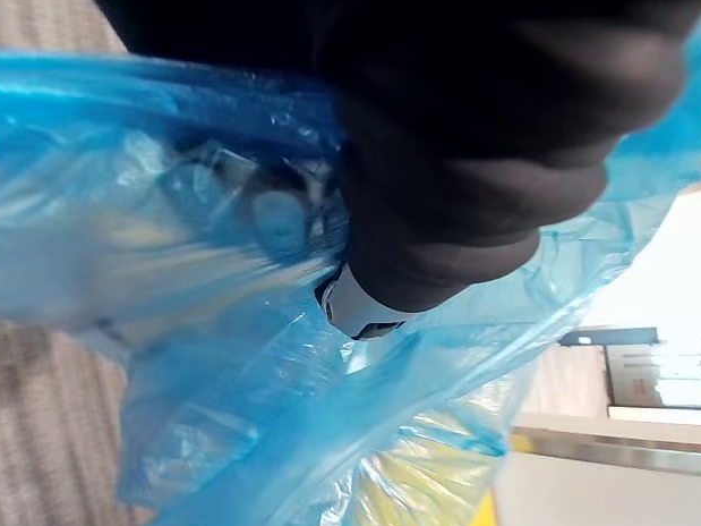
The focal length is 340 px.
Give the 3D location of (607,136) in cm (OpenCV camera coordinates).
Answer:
(4.4, -2.2, 5.8)

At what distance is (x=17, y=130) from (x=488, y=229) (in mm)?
140

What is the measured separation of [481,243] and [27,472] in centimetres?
61.2

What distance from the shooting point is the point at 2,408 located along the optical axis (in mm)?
419

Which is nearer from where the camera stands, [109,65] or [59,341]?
[109,65]

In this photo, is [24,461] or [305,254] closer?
[305,254]

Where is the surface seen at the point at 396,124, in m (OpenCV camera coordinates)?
(0.009, -0.027, 0.068)

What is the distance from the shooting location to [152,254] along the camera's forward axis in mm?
139

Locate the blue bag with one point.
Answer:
[206,273]

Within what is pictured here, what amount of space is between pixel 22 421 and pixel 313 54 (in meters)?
0.588

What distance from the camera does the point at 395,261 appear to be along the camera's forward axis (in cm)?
9.1

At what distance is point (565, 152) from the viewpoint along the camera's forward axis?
60 mm

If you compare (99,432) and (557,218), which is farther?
(99,432)

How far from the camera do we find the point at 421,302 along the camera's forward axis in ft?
0.337

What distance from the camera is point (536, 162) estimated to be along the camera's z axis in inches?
2.47

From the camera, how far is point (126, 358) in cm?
16.9

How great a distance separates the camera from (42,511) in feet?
1.407
